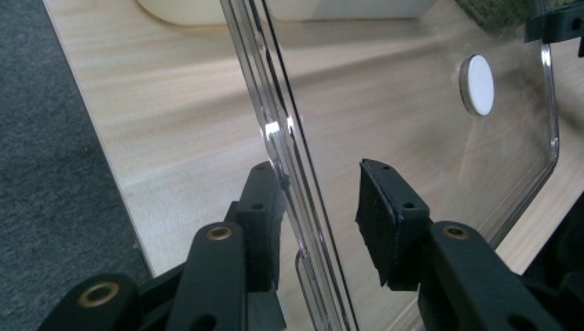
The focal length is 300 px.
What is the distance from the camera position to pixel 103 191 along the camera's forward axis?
71.9 cm

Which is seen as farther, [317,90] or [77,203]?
[77,203]

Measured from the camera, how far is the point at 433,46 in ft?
0.946

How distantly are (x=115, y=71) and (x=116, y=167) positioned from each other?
5.2 centimetres

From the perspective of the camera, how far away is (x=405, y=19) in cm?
28.5

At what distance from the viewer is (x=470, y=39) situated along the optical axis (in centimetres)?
33.1

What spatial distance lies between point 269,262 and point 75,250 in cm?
75.1

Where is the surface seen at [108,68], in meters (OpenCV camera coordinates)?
(-0.088, -0.046, 0.142)

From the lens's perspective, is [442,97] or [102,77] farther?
[442,97]

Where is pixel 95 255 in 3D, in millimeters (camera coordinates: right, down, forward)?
(-432, 201, 654)

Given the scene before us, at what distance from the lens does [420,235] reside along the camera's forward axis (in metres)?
0.074

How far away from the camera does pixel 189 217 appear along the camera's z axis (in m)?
0.124

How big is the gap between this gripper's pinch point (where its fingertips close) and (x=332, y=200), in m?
0.043

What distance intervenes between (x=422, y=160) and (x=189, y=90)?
0.513 ft

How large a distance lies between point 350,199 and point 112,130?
0.120 meters

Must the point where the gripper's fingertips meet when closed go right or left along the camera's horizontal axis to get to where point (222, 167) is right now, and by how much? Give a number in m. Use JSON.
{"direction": "left", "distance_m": 0.043}

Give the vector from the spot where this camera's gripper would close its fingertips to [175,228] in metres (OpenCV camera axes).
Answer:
(-0.057, 0.019, 0.008)

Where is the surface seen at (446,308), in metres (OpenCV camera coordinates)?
(0.032, 0.030, 0.061)

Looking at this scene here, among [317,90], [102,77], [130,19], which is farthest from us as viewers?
[317,90]

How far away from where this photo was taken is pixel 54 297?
0.597 m

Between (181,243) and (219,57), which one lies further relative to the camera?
(219,57)

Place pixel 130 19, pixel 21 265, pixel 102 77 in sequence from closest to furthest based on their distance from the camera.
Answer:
pixel 102 77, pixel 130 19, pixel 21 265

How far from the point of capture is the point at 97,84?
5.37 inches

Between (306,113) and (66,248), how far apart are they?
0.708m

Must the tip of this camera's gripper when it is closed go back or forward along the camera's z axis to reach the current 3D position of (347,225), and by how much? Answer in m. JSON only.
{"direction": "forward", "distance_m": 0.037}

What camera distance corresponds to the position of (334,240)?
0.448ft

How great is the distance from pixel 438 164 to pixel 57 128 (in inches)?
34.40
